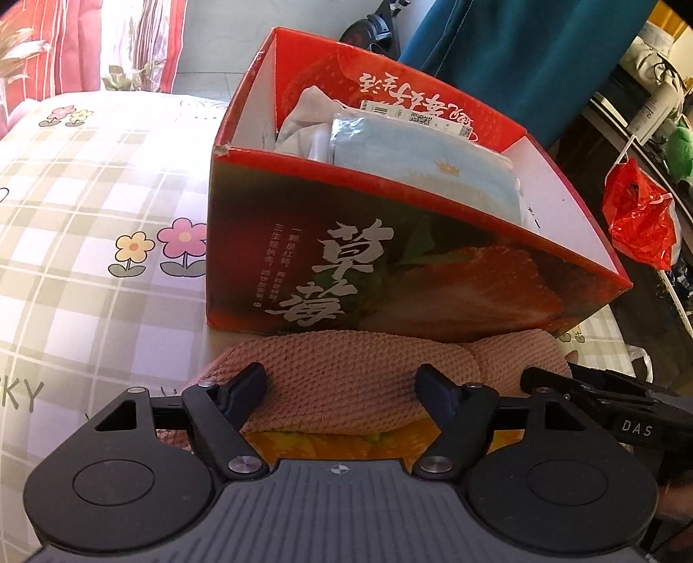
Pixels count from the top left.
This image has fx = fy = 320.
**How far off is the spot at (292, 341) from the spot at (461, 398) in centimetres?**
8.6

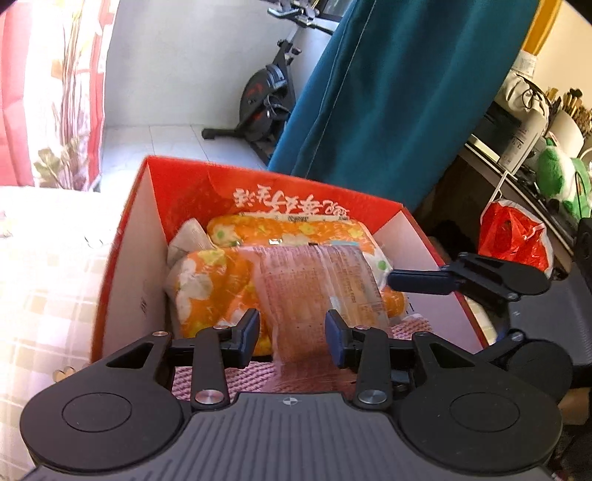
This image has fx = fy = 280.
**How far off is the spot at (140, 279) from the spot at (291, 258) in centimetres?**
11.6

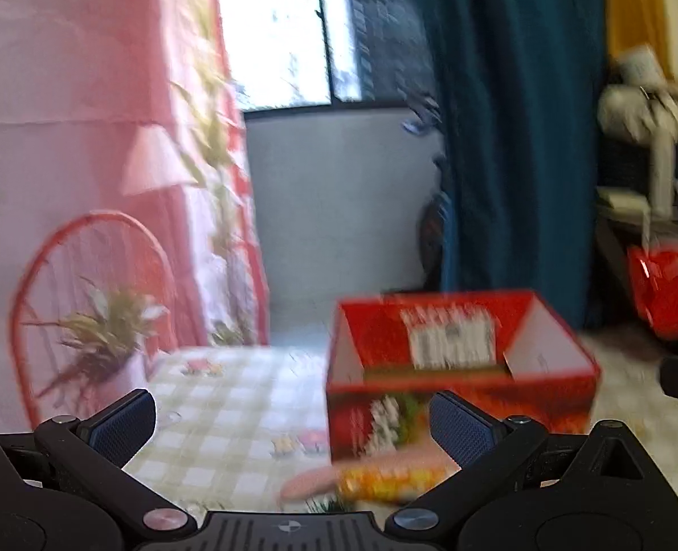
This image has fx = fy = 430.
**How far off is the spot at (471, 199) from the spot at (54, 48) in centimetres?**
69.3

